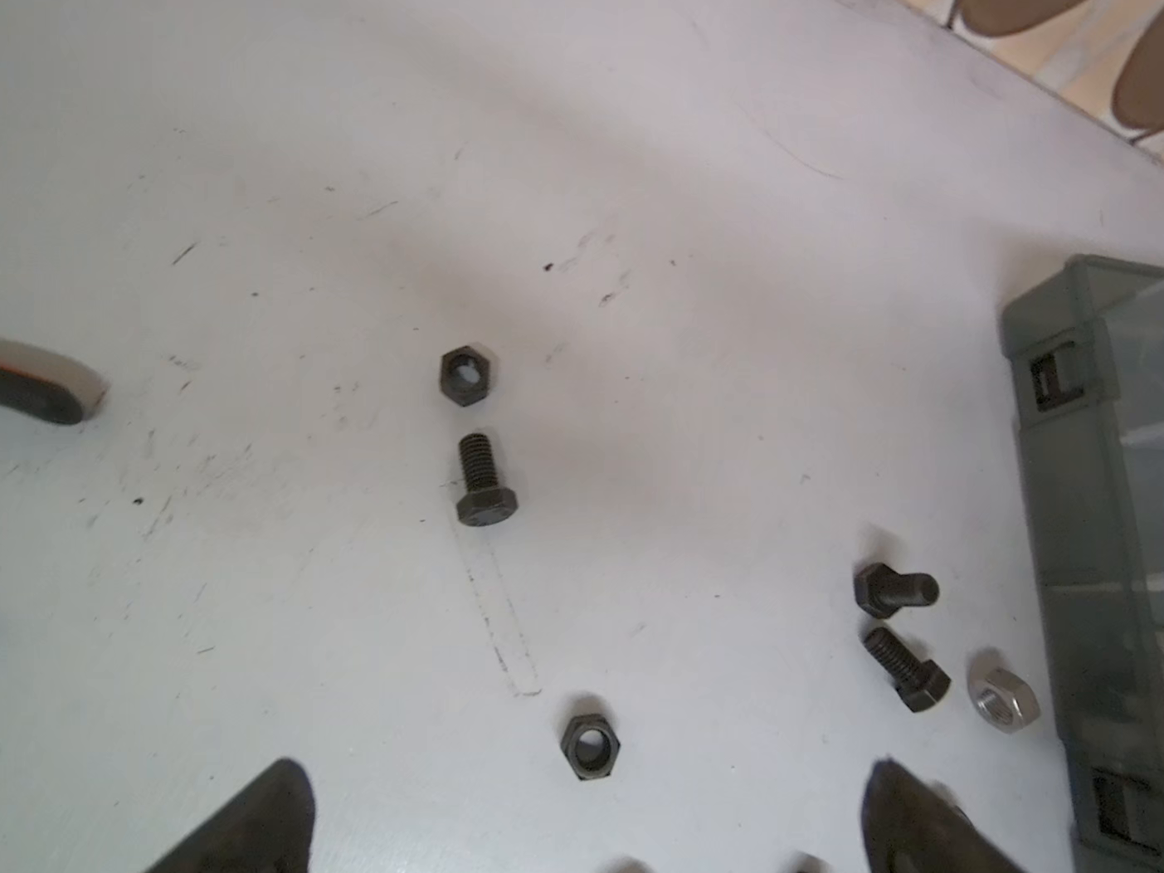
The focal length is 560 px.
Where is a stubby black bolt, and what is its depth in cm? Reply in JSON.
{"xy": [489, 502], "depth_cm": 21.7}
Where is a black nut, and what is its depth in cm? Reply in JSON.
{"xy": [588, 743], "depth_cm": 22.5}
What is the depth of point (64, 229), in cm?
22.5
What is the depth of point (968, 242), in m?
0.328
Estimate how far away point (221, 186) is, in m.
0.242
